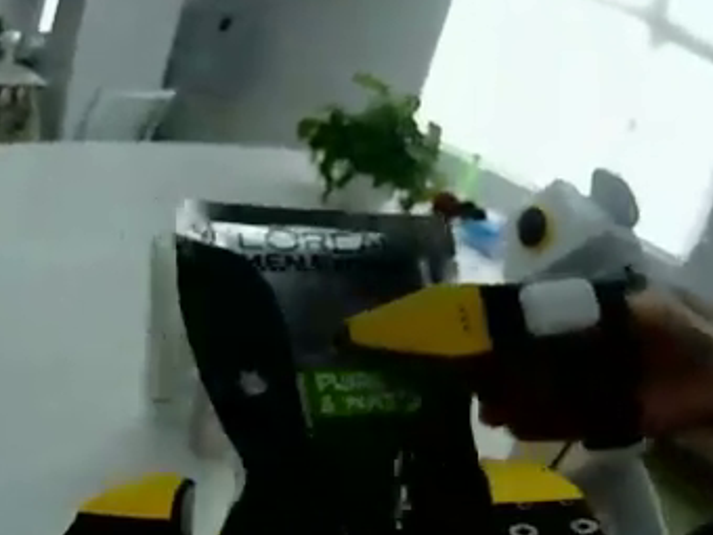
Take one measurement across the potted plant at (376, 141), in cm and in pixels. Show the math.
Physical size ≈ 35.7 cm
Opposite edges: (303, 141), (439, 141)
Apparent size = 439 − 303 = 136 px
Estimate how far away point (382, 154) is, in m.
1.027
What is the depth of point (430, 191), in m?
1.145
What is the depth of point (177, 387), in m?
0.357
